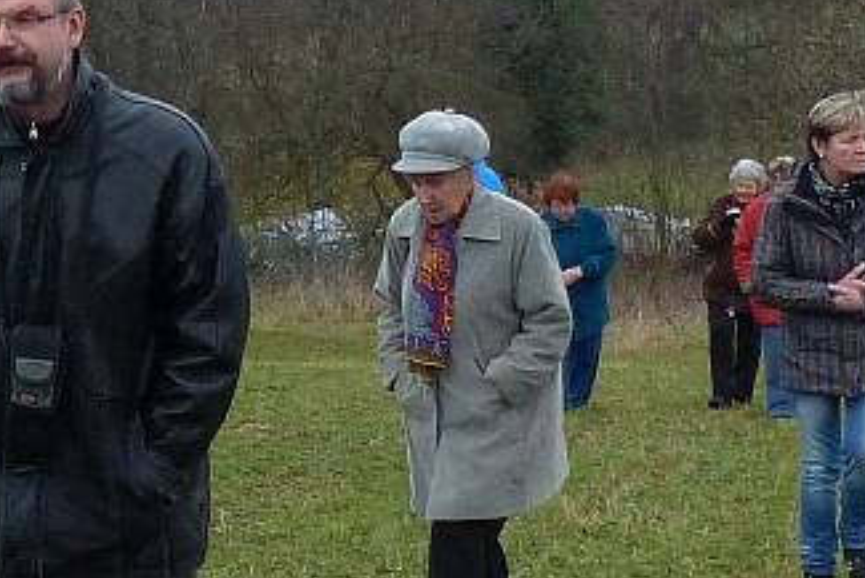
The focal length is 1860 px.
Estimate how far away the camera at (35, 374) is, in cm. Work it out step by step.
Opposite edges: (35, 325), (32, 412)
True size ≈ 18.6 cm
Apparent size = √((35 − 32)² + (412 − 325)²) = 87 px
Distance = focal length × true size ÷ apparent size = 1860 × 18.6 ÷ 87 = 397.7 cm
